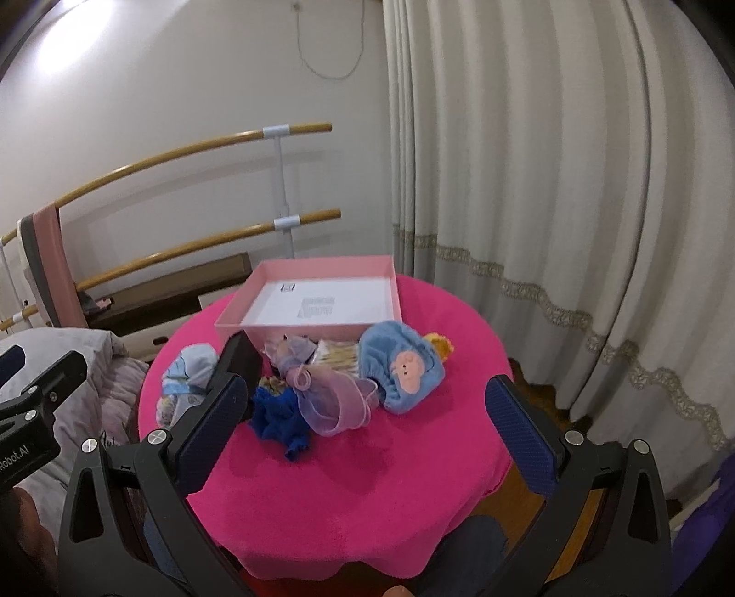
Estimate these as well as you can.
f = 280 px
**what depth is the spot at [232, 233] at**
1.242 meters

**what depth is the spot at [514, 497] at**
0.672 meters

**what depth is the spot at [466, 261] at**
1.413 meters

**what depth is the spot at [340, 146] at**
1.578 meters

